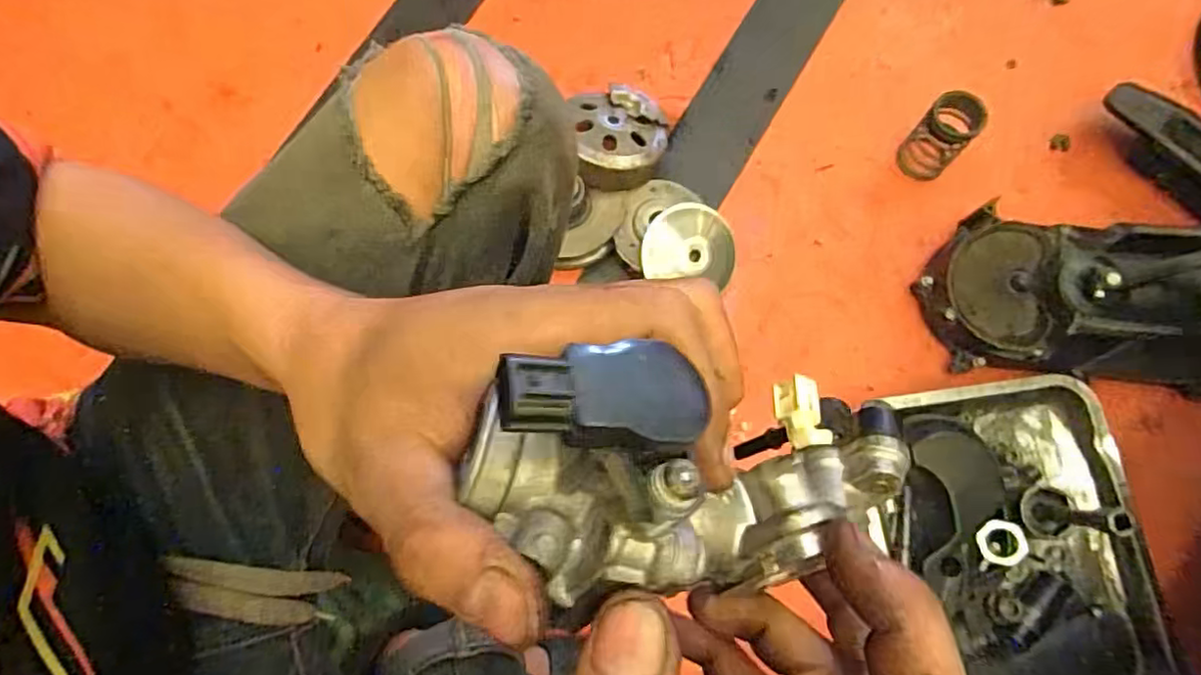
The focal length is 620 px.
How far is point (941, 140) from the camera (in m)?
0.685
